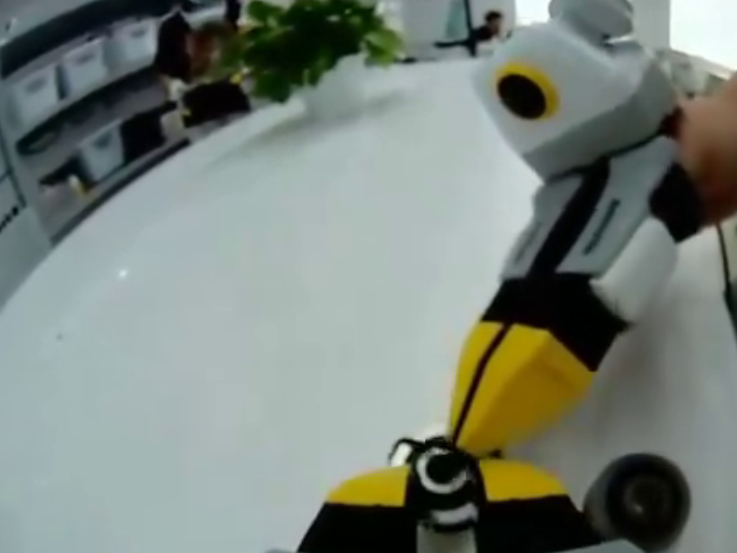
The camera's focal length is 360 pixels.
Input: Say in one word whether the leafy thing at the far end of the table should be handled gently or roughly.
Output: Gently
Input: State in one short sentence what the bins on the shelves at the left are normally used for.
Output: They are used for storing and organising things.
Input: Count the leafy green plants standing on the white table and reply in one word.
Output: One
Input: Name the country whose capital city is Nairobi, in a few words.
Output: Kenya, in East Africa
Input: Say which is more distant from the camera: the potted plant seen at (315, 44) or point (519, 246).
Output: the potted plant seen at (315, 44)
